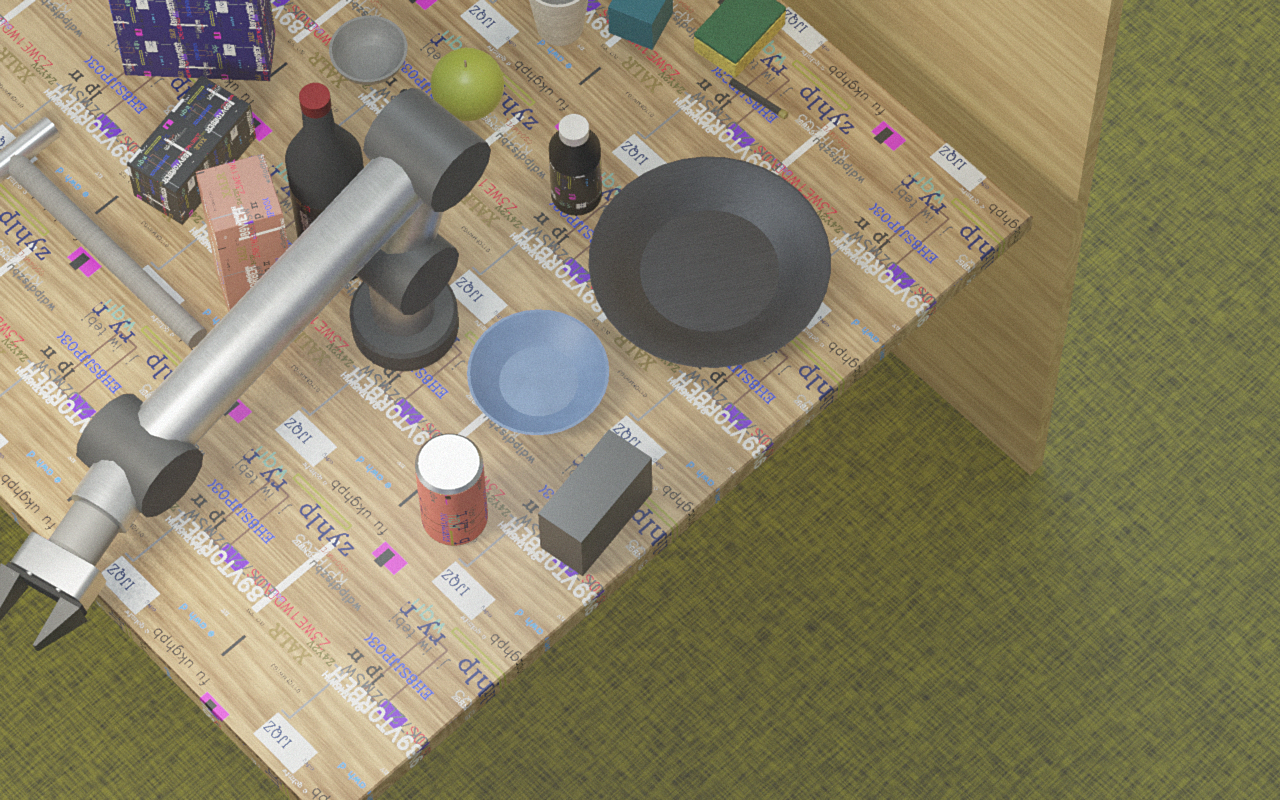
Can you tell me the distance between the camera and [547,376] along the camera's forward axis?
4143 mm

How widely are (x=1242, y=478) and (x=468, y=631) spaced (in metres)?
1.197

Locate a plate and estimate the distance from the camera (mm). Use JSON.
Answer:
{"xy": [709, 262], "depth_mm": 4202}

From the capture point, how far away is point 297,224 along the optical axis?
4.130 meters

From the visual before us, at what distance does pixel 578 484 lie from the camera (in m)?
4.005

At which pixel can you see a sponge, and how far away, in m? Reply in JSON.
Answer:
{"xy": [738, 32], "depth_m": 4.295}

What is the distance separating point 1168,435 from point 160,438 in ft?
4.645

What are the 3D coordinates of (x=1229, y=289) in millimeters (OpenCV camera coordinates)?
(706, -132, 4945)

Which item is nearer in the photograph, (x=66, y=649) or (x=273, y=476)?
(x=273, y=476)

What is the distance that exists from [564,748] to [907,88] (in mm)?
861

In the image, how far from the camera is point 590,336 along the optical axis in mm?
4142

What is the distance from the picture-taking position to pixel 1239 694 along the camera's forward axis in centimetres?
470.1

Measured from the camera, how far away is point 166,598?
4.037 m

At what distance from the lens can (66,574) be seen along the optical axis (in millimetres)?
3907

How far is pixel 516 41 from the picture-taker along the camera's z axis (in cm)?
433.1

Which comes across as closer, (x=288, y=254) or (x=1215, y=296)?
(x=288, y=254)

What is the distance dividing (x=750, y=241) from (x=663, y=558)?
67.5 cm

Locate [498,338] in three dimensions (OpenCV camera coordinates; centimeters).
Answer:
(-14.2, -6.2, 414.9)

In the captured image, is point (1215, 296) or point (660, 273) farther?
point (1215, 296)
